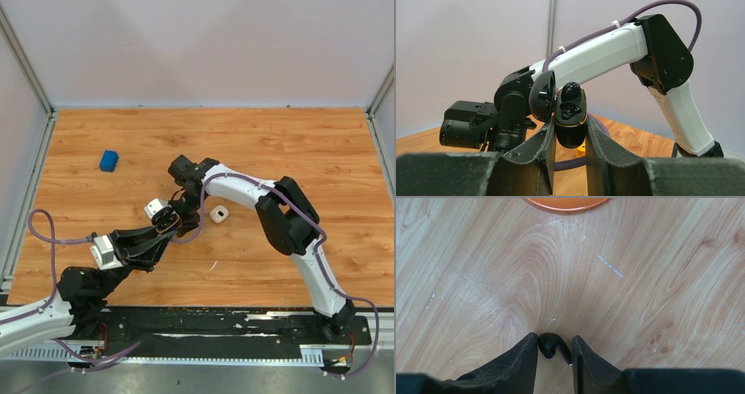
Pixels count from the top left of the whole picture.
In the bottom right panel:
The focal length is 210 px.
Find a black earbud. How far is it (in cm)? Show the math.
Location: (548, 343)
Opposite edges: (553, 356), (559, 336)
Span in pixels = √((559 - 553)² + (356 - 336)²) = 21 px
Actual span ≈ 1.5 cm
Distance from the camera = focal length · actual span / span in pixels = 210 · 1.5 / 21 = 15.0 cm
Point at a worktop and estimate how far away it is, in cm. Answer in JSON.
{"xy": [455, 271], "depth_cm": 14.5}
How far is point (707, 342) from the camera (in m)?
0.150
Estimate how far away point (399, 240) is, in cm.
14.2
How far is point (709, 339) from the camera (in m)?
0.150
